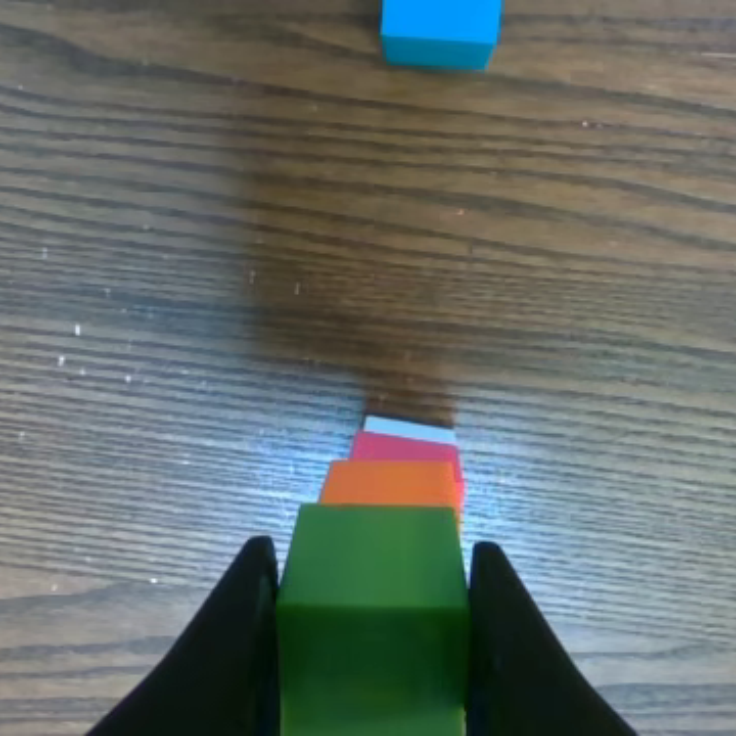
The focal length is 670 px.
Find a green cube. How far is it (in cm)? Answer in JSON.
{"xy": [371, 610], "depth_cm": 7.9}
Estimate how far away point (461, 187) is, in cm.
17.8
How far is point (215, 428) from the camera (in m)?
0.196
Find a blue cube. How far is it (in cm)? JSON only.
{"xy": [440, 31], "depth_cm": 14.7}
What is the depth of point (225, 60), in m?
0.175
